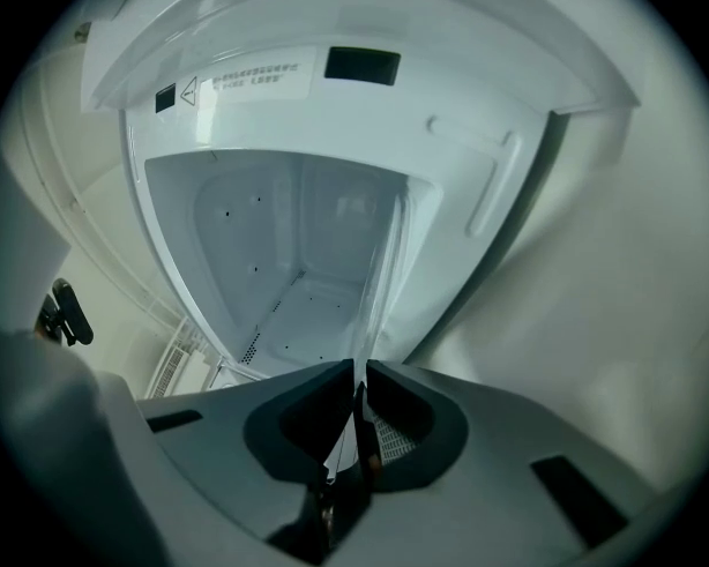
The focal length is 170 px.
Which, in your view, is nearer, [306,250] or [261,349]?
[261,349]

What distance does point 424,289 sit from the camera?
8.1cm

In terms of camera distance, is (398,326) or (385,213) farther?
(385,213)

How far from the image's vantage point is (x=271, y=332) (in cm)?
29.6

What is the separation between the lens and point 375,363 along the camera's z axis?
0.334ft

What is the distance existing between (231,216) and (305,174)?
6.41 inches

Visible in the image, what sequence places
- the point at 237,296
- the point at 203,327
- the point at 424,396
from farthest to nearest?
the point at 237,296 > the point at 203,327 > the point at 424,396

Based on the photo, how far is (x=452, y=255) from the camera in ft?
0.221

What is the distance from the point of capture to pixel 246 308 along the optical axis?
0.817 ft

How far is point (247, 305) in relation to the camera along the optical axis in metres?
0.253

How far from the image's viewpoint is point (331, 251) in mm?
378

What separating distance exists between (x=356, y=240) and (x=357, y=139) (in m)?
0.309

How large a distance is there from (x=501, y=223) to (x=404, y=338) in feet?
0.276

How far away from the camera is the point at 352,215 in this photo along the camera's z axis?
0.319m

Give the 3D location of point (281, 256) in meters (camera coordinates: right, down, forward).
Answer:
(-0.148, -0.053, 0.337)

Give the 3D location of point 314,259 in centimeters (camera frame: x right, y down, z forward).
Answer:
(-9.3, -5.7, 40.0)

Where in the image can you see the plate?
(381, 290)

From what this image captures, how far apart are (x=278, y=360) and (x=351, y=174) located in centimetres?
33.3
